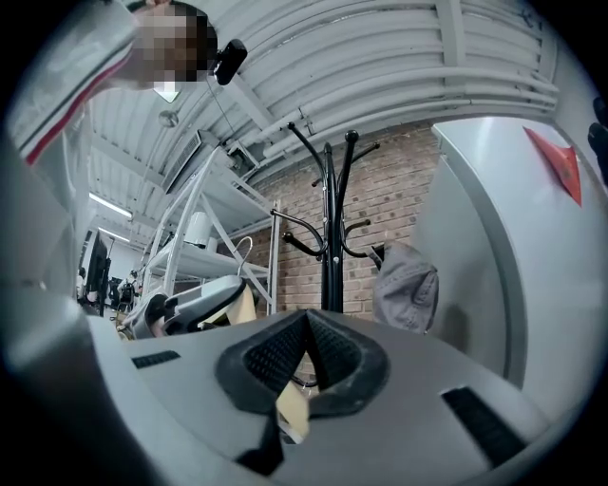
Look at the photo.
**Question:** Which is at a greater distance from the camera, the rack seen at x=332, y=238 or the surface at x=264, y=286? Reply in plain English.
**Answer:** Farther: the surface at x=264, y=286

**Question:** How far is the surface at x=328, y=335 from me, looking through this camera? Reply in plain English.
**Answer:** 79 millimetres.

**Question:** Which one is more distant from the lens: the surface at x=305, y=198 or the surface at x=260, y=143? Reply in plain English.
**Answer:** The surface at x=260, y=143 is farther.

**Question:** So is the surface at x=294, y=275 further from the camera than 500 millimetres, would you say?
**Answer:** Yes.

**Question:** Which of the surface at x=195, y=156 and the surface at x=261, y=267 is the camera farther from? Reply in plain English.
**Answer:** The surface at x=195, y=156, by depth.

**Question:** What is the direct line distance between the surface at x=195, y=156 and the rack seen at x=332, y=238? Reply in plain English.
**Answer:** 1910 millimetres or so.

